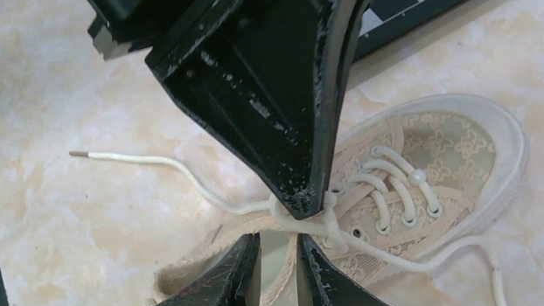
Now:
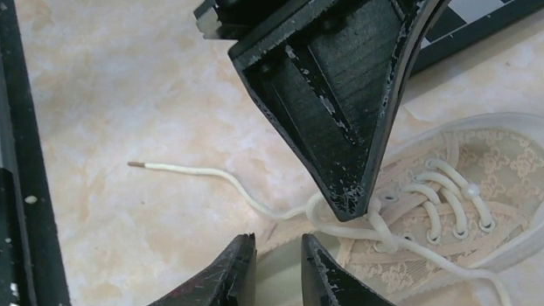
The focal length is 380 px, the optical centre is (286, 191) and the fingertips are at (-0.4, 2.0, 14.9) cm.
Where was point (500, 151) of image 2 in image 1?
[444, 134]
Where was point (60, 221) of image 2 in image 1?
out of view
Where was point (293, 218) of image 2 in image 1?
[253, 212]
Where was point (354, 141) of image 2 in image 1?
[296, 141]
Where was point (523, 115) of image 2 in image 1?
[467, 97]
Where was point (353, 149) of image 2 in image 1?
[297, 150]
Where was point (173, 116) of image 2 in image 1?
[117, 102]
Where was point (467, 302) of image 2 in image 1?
[423, 285]
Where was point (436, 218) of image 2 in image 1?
[385, 207]
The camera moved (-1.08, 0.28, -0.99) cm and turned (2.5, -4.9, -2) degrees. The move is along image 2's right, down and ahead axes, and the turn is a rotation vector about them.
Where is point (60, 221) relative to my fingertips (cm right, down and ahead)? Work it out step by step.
Match in image 1: out of view, so can't triangulate
Depth by eye ~ 32.3 cm
Right of the camera ~ -19.4 cm
Down from the camera ~ 2.6 cm
Offset = (right, down, depth) - fingertips = (-19.4, 2.6, 32.3) - (-0.4, 2.0, 14.9) = (-19.0, 0.6, 17.4) cm
Is that point where the fingertips would close? no
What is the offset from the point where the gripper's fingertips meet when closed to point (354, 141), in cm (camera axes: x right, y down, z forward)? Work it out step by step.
Match in image 1: (296, 141)
Lens distortion: small
Without the rotation = (296, 141) rotated by (-2.5, 4.9, 2) degrees = (330, 158)
Shift in x = 330 - 354 = -24 px
Pixels from centre = 330 - 286 = 44 px
Depth = (focal length * move right - pixels from centre * move ahead) / shift = (380 * (-1.08) - 44 * (-0.99)) / (-24) = (-410.4 - (-43.56)) / (-24) = -366.84 / (-24) = 15.3 cm
Right of the camera = (x - centre x) * depth / focal length = (354 - 286) * 15.3 / 380 = 2.7 cm
Down from the camera = (y - centre y) * depth / focal length = (141 - 191) * 15.3 / 380 = -2.0 cm
Offset = (right, down, depth) - fingertips = (2.7, -2.0, 15.3) - (-0.4, 2.0, 14.9) = (3.1, -4.0, 0.4) cm
Is that point where the fingertips would close? no
